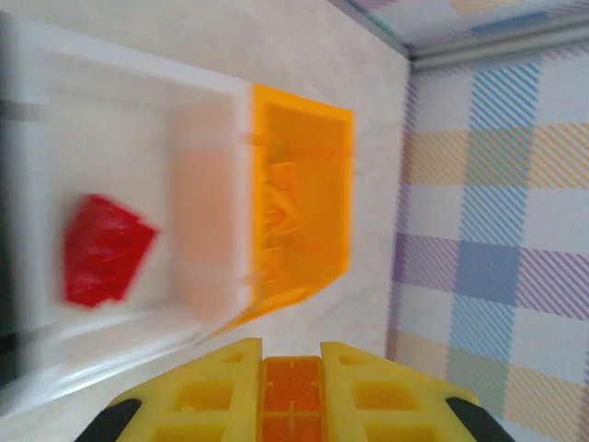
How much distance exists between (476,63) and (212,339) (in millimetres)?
550

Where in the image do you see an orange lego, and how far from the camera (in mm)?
[291,414], 71 mm

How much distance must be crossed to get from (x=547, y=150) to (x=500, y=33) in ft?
0.58

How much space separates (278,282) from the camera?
0.33 meters

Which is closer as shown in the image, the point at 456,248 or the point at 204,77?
the point at 204,77

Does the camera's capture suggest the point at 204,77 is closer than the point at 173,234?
Yes

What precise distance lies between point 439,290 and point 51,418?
0.55 m

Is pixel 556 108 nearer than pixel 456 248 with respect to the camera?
Yes

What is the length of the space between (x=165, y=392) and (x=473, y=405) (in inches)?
2.11

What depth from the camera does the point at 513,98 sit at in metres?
0.53

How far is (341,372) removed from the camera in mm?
71

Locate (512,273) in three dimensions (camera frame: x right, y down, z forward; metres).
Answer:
(0.332, 0.077, 0.534)

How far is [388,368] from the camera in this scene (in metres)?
0.07

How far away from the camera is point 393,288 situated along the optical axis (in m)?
0.66

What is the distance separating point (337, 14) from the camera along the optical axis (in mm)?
406

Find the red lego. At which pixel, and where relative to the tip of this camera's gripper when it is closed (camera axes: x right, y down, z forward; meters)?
(101, 249), offset (-0.103, -0.020, 0.103)

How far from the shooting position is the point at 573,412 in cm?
49.0

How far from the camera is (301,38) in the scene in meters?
0.36

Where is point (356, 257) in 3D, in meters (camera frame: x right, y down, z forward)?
(0.091, 0.048, 0.490)
